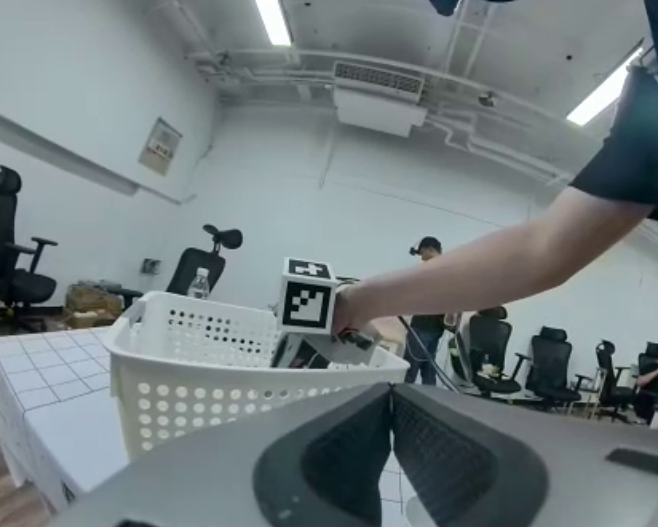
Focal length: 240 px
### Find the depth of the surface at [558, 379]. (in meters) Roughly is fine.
Estimated at 1.8 m.

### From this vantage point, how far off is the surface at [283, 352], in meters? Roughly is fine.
Estimated at 0.3 m.

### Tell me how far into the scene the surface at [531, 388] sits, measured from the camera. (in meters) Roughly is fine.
Somewhere near 1.9 m.

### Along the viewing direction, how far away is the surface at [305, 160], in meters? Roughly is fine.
The camera is 3.0 m from the surface at [305, 160].

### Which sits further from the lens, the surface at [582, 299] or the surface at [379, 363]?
It would be the surface at [582, 299].

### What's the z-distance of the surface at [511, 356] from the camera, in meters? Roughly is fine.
I'd say 2.3 m.

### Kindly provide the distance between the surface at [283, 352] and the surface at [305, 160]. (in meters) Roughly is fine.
About 3.0 m, straight-line.

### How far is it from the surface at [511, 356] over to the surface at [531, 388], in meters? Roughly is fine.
About 0.5 m apart.

